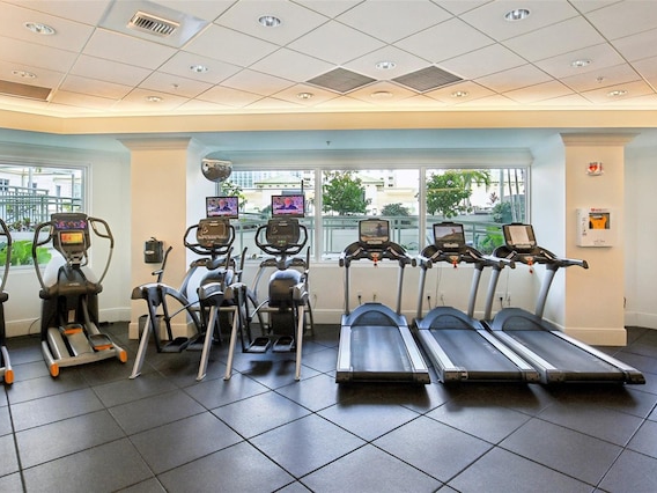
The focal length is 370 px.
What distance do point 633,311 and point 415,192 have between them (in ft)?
12.8

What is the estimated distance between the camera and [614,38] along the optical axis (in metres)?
2.97

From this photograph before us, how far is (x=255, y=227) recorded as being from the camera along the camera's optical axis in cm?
628

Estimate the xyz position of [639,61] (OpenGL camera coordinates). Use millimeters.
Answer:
(2908, 1727, -3340)

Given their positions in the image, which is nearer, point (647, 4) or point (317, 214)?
point (647, 4)

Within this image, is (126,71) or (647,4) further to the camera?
(126,71)

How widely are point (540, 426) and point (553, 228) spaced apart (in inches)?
131

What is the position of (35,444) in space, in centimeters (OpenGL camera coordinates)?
(-205, -139, -270)

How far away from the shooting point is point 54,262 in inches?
192

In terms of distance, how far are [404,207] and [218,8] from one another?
4.25m

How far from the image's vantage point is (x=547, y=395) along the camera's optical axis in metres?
3.29

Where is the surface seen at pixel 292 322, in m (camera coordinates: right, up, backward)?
(-0.46, -0.98, -4.83)

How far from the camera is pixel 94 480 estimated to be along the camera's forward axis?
2299 millimetres

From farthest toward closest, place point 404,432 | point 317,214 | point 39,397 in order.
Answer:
point 317,214 > point 39,397 > point 404,432

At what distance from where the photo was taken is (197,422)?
294 cm

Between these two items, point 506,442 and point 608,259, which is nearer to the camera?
point 506,442

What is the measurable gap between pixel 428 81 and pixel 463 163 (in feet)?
8.10

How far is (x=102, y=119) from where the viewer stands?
16.6ft

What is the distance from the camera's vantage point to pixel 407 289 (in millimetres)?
5983

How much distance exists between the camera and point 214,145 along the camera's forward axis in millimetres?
5677

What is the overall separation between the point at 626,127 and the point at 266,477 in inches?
215

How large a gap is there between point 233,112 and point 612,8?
13.3 ft

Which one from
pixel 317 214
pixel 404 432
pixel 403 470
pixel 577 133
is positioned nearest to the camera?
pixel 403 470
